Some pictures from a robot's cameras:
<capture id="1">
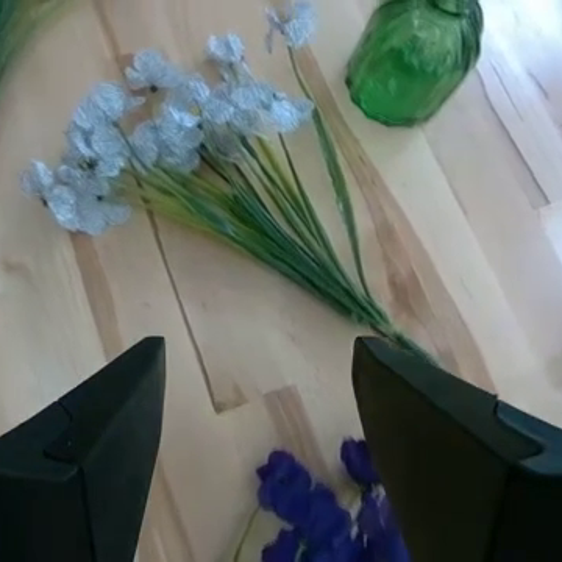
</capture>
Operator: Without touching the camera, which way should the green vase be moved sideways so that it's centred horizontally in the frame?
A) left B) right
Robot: A
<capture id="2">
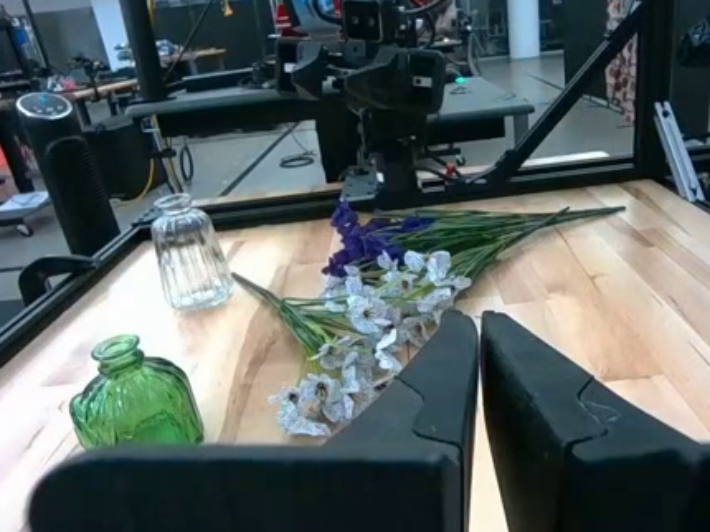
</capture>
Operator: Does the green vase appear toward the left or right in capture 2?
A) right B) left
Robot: B
